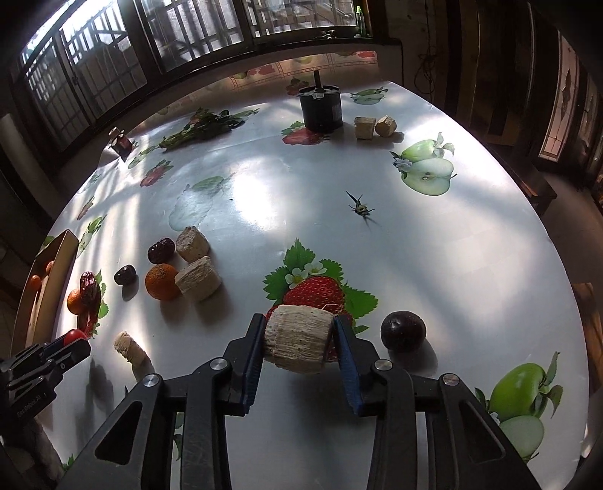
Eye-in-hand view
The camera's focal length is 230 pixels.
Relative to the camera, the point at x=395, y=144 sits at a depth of 24 centimetres.
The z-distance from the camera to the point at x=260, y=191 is 23 centimetres.
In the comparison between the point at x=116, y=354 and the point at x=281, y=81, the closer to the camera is the point at x=116, y=354.
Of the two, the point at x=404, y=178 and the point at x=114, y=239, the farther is the point at x=114, y=239.
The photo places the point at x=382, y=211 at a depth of 19 centimetres.
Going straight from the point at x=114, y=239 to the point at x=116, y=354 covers 18 centimetres.
